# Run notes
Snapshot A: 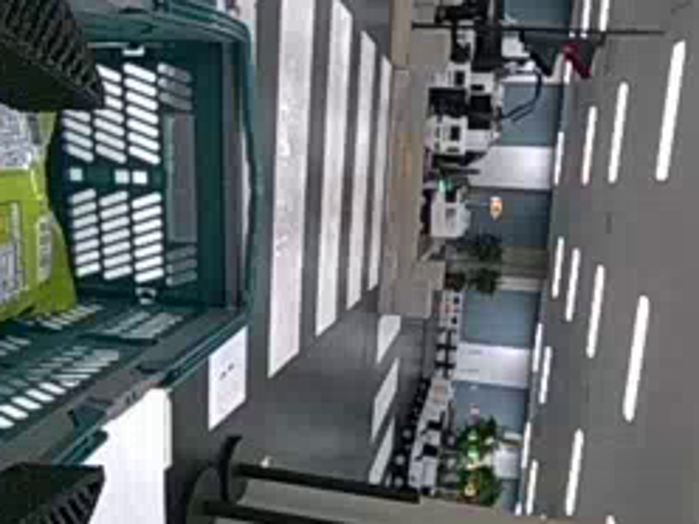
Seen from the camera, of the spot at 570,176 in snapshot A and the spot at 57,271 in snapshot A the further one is the spot at 570,176 in snapshot A.
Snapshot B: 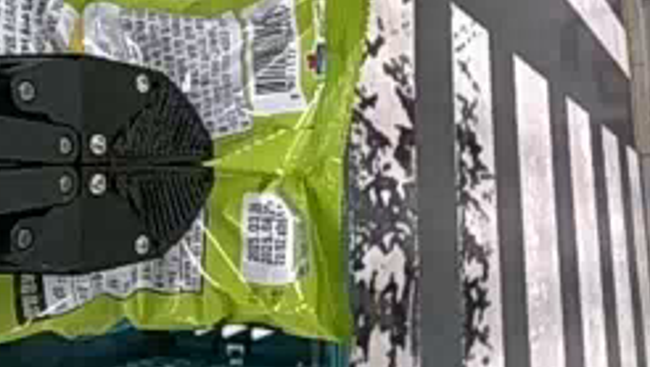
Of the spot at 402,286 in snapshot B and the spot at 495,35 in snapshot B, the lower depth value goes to the spot at 402,286 in snapshot B.
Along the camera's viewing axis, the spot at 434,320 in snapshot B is 2.14 m out.
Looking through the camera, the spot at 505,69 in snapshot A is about 10.50 m away.
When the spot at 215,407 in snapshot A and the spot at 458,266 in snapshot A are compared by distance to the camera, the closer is the spot at 215,407 in snapshot A.
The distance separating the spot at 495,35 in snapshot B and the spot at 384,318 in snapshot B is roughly 1.72 m.
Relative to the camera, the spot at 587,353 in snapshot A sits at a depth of 8.50 m.
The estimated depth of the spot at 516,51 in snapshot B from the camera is 3.12 m.
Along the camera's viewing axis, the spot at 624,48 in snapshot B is 5.64 m out.
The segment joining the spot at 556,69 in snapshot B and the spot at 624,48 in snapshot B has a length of 2.64 m.
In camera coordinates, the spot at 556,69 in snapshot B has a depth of 3.65 m.
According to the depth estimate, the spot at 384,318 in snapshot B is 1.89 m from the camera.
